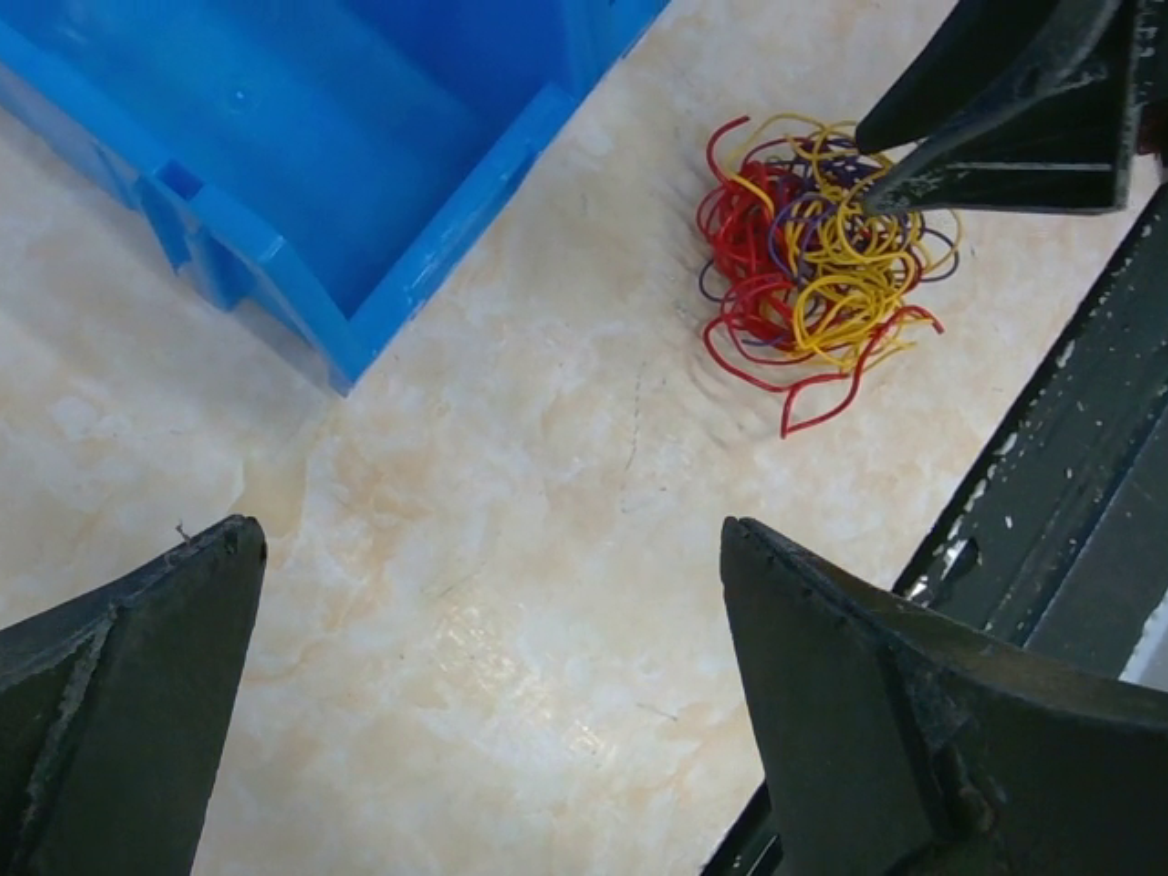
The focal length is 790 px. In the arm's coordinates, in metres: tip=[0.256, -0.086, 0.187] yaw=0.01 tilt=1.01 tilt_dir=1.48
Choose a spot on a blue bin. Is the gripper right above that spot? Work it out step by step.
Blue bin: at (318, 132)
Where the gripper would land: (422, 543)
Error right in the picture ≈ -0.047 m
Error up in the picture ≈ 0.170 m
Picture right, in the arm's axes = (cos(yaw), sin(yaw)) = (cos(0.01), sin(0.01)) = (1.000, 0.010)
Picture up, in the arm's axes = (-sin(yaw), cos(yaw)) = (-0.010, 1.000)
Move = error right * picture right + error up * picture up = -0.047 * (1.000, 0.010) + 0.170 * (-0.010, 1.000) = (-0.049, 0.170) m
New position = tip + move = (0.256, -0.086) + (-0.049, 0.170) = (0.207, 0.084) m
Length of the move = sqrt((-0.049)^2 + 0.170^2) = 0.177 m
Lined up (within 0.02 m)? 0.177 >= 0.02, so no
